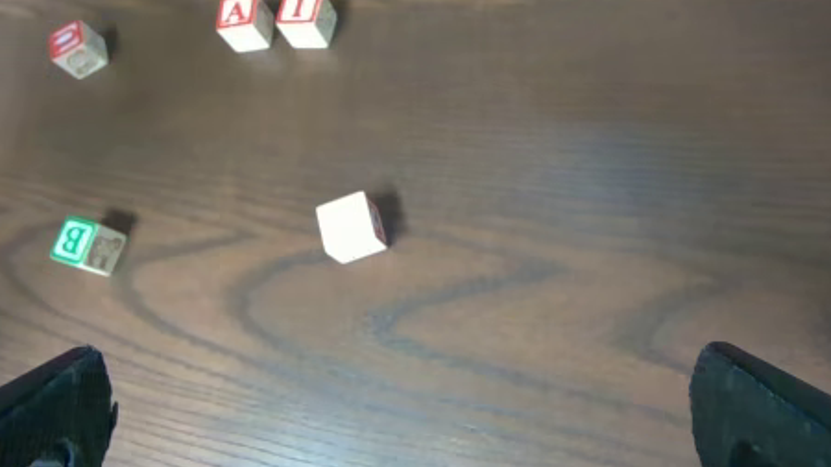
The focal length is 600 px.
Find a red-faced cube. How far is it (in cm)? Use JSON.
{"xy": [309, 17], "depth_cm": 41.4}
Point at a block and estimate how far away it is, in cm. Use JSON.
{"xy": [353, 240], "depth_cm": 34.7}
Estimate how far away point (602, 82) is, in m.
0.368
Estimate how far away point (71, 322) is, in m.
0.410
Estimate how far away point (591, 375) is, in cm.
30.8
